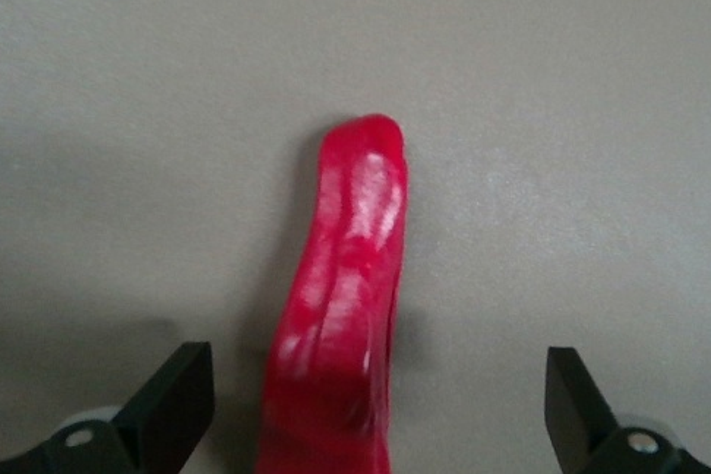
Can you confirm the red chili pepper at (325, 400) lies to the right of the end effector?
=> nope
